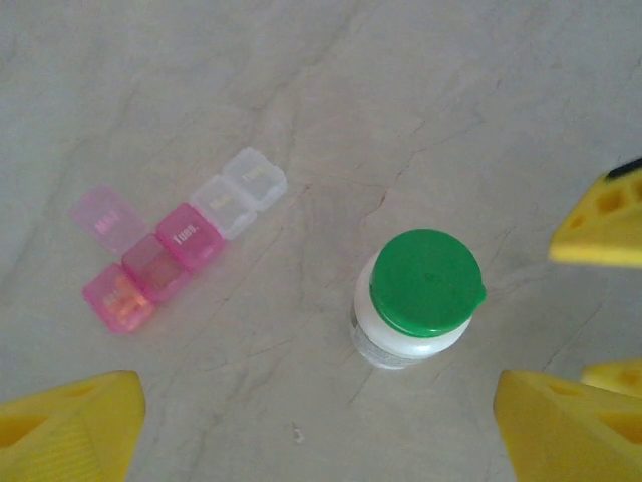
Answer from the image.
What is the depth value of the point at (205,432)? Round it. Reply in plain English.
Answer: The point at (205,432) is at a depth of 0.23 m.
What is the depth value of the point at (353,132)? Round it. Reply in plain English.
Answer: The point at (353,132) is at a depth of 0.30 m.
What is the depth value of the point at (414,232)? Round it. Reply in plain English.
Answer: The point at (414,232) is at a depth of 0.15 m.
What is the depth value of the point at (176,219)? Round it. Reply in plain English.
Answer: The point at (176,219) is at a depth of 0.25 m.
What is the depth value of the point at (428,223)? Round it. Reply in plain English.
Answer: The point at (428,223) is at a depth of 0.27 m.
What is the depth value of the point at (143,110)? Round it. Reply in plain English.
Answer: The point at (143,110) is at a depth of 0.32 m.
